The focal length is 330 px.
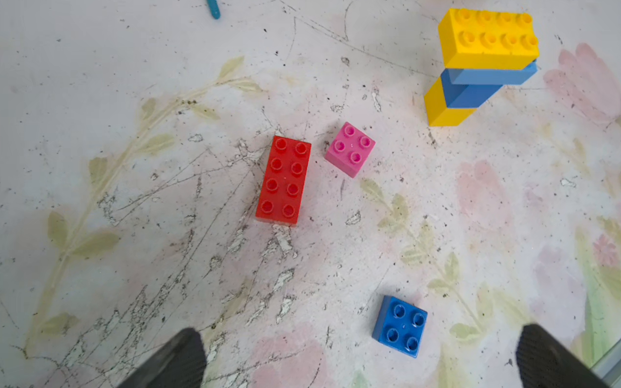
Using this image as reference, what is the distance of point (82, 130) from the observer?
281 mm

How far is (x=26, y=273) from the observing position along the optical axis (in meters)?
0.26

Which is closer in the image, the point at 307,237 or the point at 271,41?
the point at 307,237

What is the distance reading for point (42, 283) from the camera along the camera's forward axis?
25.8cm

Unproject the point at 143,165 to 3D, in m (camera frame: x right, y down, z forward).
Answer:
(-0.127, -0.022, 0.279)

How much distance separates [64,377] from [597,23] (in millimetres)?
625

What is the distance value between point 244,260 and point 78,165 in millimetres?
140

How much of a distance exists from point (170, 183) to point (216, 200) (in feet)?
0.12

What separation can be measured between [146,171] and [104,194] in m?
0.03

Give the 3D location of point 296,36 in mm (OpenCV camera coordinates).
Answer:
(-13, -145, 316)

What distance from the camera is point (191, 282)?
0.26m

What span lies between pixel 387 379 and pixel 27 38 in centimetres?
38.2

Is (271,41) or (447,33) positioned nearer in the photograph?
(447,33)

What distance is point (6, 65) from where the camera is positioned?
28.7 centimetres

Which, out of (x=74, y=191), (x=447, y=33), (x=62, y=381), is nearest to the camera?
(x=447, y=33)

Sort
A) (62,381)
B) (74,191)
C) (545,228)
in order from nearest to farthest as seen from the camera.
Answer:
(62,381), (74,191), (545,228)

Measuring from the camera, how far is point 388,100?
1.014 feet

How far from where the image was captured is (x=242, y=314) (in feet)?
0.86

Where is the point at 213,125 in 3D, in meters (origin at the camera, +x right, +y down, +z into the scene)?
(-0.080, -0.056, 0.290)

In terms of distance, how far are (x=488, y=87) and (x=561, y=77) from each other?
184mm

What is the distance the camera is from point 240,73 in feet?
0.99

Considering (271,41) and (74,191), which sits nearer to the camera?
(74,191)

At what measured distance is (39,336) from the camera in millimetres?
251
